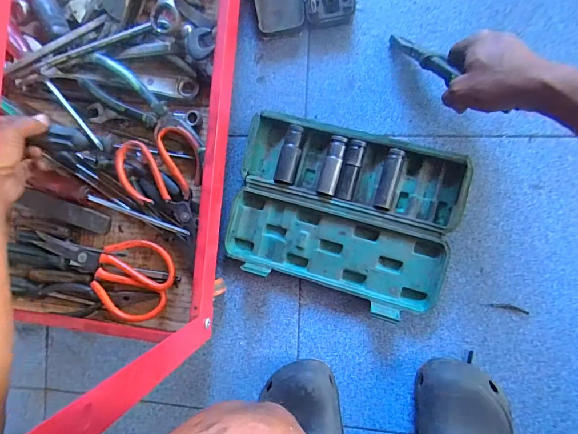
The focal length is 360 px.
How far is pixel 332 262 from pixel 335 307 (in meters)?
0.066

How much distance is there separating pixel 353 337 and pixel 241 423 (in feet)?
1.170

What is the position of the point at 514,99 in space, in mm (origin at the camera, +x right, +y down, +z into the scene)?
(207, -108, 328)

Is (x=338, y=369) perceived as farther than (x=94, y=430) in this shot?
Yes

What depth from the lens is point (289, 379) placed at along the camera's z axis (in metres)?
0.458

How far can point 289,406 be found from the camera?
1.466 ft

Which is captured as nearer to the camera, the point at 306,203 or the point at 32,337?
the point at 306,203

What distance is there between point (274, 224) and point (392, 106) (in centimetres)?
22.7

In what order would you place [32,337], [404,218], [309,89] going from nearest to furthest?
[404,218], [309,89], [32,337]

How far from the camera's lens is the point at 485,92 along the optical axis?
0.342 metres

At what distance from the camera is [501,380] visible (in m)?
0.461

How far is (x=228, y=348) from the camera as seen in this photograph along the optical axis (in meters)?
0.521

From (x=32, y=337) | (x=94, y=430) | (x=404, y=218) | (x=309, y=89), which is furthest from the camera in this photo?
(x=32, y=337)

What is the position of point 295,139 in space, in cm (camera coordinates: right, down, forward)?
(0.9, -10.5, 48.5)

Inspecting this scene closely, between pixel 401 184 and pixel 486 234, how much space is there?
0.414 feet

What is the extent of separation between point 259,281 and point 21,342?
0.401m

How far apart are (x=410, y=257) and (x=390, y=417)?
0.725 ft

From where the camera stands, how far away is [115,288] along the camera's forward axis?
476 millimetres

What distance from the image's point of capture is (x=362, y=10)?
489 mm

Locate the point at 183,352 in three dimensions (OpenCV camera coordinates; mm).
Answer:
(-116, 148, 391)

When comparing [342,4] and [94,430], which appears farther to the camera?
[342,4]

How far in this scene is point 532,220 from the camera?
17.87 inches

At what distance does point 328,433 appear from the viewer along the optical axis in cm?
44.3
